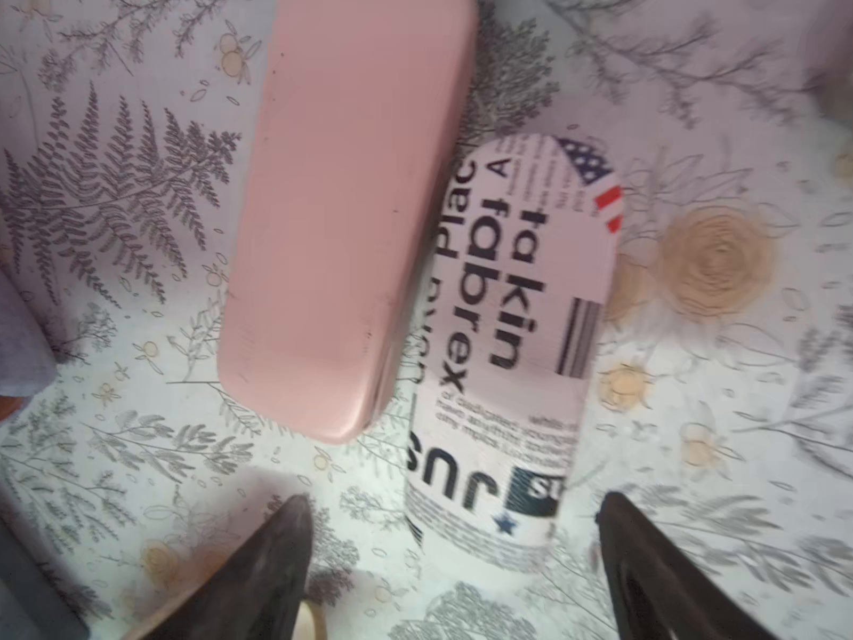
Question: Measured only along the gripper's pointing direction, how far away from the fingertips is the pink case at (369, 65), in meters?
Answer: approximately 0.078 meters

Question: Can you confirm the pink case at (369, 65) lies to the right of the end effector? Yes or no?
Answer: no

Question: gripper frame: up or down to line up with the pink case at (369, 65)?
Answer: up

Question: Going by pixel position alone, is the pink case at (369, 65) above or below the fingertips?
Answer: above

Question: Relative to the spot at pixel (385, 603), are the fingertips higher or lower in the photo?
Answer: higher

